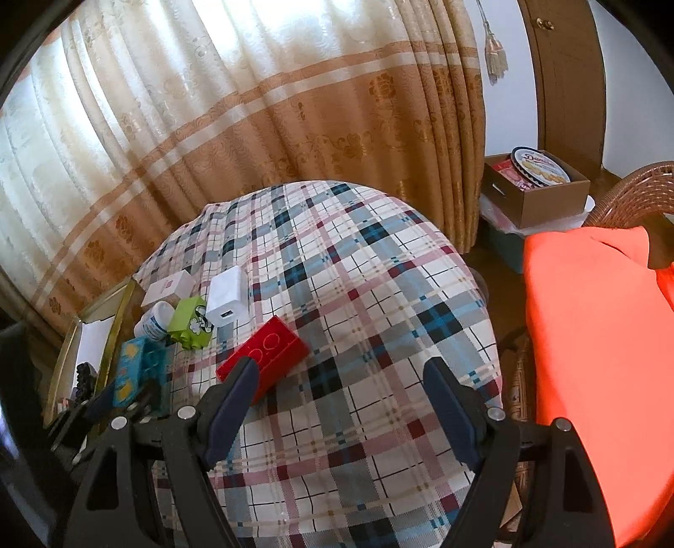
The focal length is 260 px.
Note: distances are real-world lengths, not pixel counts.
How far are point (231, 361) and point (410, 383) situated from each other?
12.1 centimetres

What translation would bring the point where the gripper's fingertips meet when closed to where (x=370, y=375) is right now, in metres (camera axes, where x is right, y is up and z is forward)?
(0.017, -0.014, 0.018)

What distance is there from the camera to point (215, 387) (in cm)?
8.5

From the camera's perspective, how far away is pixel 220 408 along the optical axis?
2.93 inches

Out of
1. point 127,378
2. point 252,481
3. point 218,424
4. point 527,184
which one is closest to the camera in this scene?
point 218,424

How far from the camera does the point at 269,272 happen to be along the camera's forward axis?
0.253m

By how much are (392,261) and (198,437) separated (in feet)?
0.575

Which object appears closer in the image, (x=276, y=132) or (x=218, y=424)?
(x=218, y=424)

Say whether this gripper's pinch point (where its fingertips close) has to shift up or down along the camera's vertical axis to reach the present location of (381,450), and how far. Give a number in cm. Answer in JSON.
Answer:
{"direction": "down", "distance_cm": 4.7}

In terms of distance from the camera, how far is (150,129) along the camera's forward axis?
38.2 centimetres

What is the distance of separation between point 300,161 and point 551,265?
0.548 m

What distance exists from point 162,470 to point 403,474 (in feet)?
0.635

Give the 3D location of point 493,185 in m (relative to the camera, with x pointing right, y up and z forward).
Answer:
(0.519, 0.354, 0.712)

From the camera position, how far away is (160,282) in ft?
0.920

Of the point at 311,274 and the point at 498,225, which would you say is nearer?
the point at 311,274

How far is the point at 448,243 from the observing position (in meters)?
0.195

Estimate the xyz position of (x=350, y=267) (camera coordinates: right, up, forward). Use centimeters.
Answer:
(0.9, 1.9, 21.3)

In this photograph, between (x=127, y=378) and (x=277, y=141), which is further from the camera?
(x=277, y=141)

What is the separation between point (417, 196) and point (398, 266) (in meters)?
0.652

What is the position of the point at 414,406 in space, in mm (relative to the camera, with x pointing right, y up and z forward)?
(40, -62, 125)

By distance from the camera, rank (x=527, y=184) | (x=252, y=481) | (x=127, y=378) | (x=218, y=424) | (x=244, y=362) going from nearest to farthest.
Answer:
(x=218, y=424) → (x=244, y=362) → (x=252, y=481) → (x=127, y=378) → (x=527, y=184)

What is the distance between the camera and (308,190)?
331 mm

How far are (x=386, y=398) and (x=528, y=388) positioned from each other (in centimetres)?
25.4

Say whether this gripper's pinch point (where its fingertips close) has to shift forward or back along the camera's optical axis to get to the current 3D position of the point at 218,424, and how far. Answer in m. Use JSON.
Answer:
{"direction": "back", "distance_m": 0.060}

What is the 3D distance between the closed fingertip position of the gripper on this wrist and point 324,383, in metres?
0.036

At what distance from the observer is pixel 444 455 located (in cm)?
10.2

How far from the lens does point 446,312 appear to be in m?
0.155
